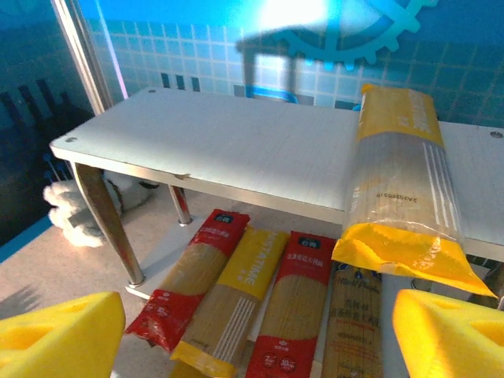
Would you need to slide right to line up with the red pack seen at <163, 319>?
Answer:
No.
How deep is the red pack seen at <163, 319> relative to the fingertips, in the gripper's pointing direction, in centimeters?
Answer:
25.1
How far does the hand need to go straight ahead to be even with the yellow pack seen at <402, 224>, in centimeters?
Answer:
10.1
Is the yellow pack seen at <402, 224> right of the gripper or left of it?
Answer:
right
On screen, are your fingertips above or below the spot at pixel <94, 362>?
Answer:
Above.
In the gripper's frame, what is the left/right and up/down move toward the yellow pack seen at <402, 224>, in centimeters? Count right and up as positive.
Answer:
[9.5, -3.5]
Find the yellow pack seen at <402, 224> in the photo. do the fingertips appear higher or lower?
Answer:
Lower.
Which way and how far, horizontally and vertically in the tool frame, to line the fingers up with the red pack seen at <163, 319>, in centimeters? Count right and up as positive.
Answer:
[-13.4, -29.2]
